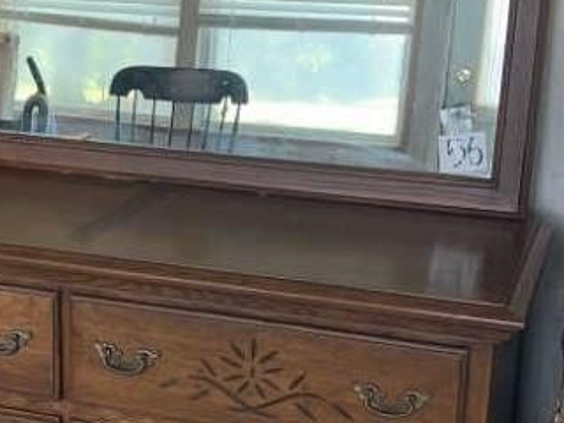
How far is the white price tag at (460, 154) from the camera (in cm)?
184.3
